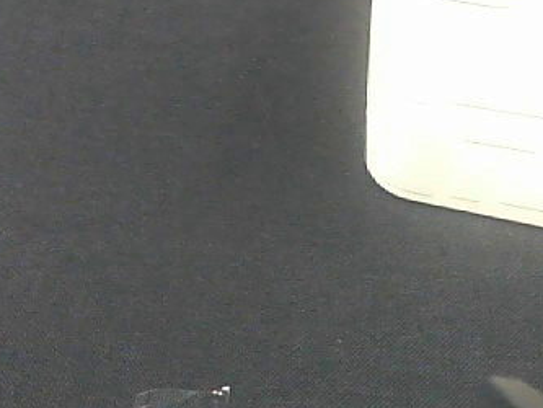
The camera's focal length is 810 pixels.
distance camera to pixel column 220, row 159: 49 centimeters.
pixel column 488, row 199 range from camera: 45 centimeters.
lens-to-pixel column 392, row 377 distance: 40 centimeters.
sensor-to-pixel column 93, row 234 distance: 45 centimeters.
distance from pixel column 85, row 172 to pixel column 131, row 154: 3 centimeters.
